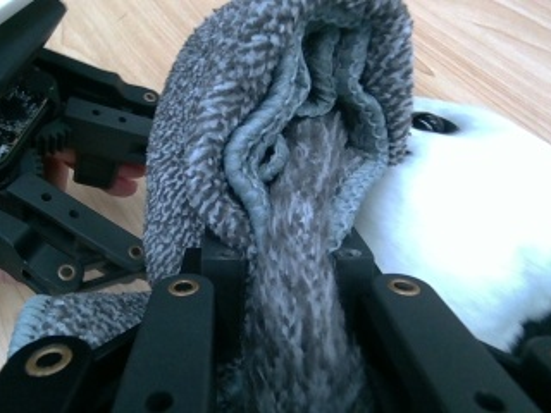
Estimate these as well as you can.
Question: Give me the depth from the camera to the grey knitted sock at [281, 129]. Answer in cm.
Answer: Around 8.4 centimeters.

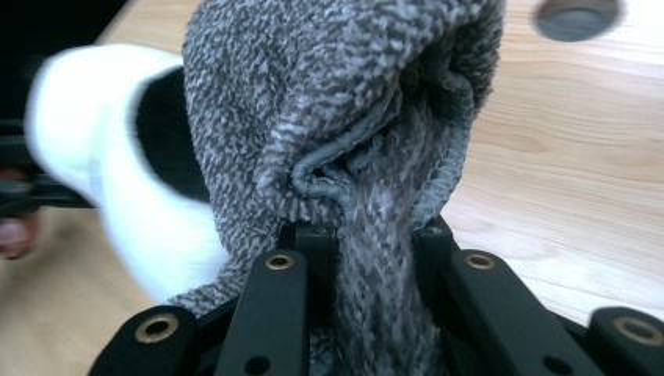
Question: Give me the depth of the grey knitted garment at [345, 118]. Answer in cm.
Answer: Around 7.2 centimeters.

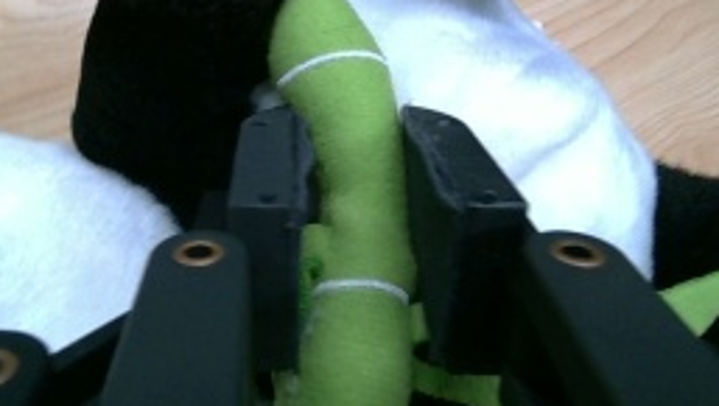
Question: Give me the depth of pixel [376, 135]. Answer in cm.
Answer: Around 9.9 centimeters.

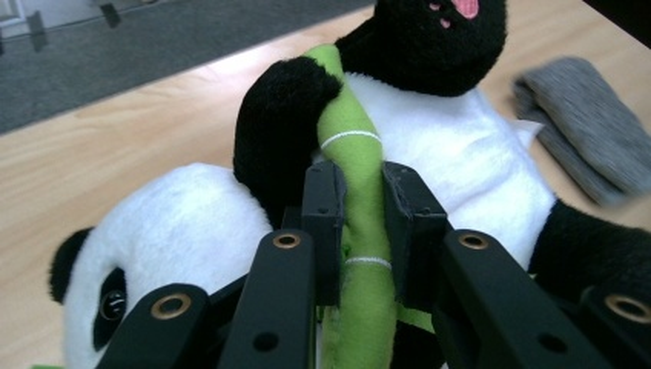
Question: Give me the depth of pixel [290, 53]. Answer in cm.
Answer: Around 34.7 centimeters.

